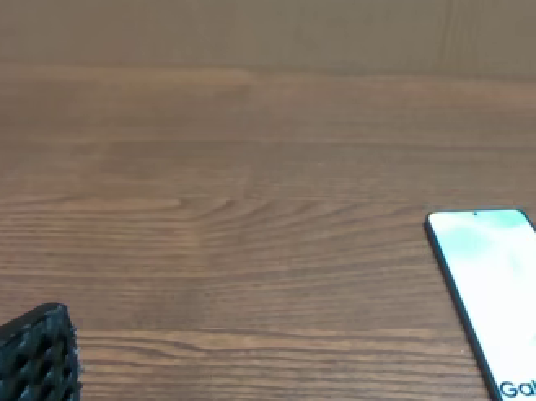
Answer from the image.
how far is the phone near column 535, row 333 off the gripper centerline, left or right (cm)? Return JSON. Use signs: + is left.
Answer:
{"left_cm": -11.4}
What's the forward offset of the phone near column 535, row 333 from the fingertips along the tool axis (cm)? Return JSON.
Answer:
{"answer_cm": 14.8}
